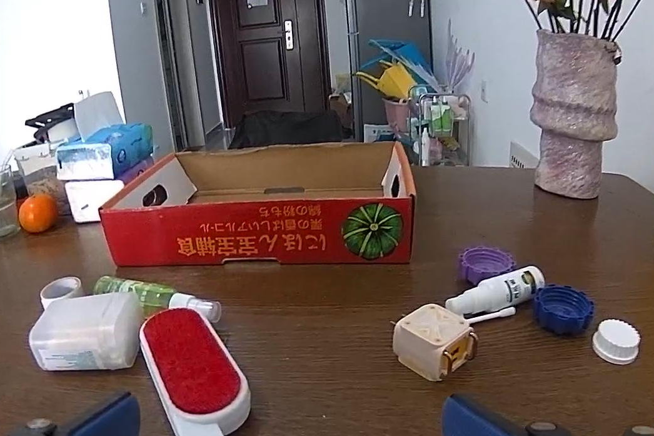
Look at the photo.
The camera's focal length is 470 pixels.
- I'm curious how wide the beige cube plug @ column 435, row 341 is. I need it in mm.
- 54 millimeters
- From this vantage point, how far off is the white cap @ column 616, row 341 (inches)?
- 11.5 inches
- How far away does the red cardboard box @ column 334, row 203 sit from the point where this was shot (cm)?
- 42.4 centimeters
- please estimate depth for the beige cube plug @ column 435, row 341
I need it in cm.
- 29.4 centimeters
